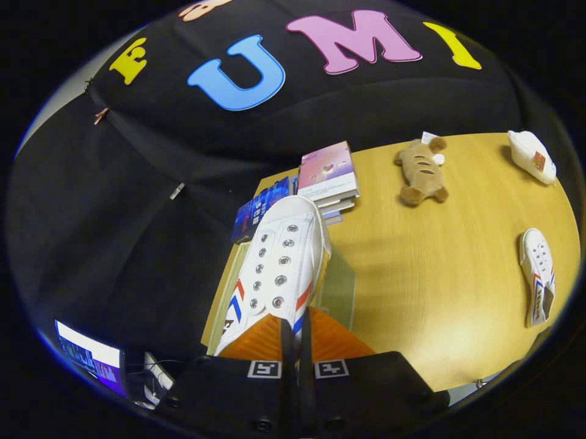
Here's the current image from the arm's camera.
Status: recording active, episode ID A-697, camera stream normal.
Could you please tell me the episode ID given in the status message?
Episode ID A-697
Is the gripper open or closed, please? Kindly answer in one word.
Closed
What's the distance to the spot at (201, 211) from the camera position? (Unit: centimeters) Round it.
100
What is the Euclidean distance between the spot at (403, 328) and the light wooden table located at (452, 268)? (Unit: centimeters) Round it.
16
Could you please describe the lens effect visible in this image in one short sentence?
The image has strong fisheye distortion, with dark, rounded edges.
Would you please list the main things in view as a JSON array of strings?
["wooden table", "white shoes", "brown plush toy", "books", "colourful letters", "black cloth backdrop", "gripper with orange fingers", "lit screen"]
